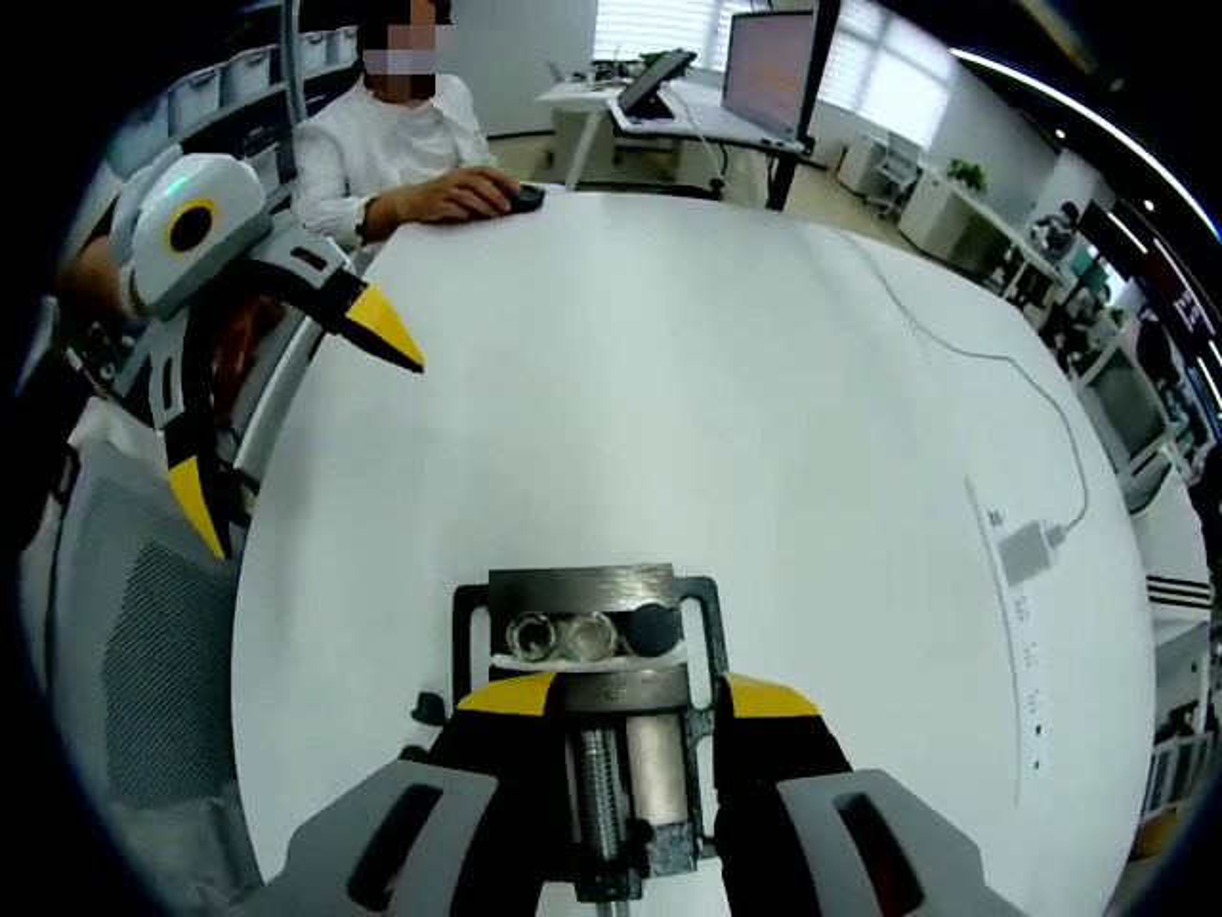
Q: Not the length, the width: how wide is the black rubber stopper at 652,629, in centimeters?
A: Somewhere near 2.0 centimeters.
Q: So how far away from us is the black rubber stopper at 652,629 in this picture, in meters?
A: Somewhere near 0.135 meters.
